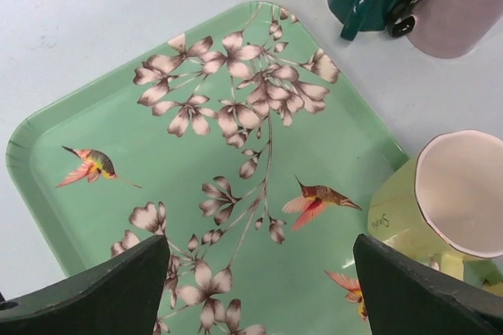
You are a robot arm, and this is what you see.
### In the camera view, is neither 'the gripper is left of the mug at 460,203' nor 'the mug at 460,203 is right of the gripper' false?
Yes.

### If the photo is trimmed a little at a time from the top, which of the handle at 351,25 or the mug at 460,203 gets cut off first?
The handle.

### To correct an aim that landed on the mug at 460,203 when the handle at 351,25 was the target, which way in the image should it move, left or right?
Left.

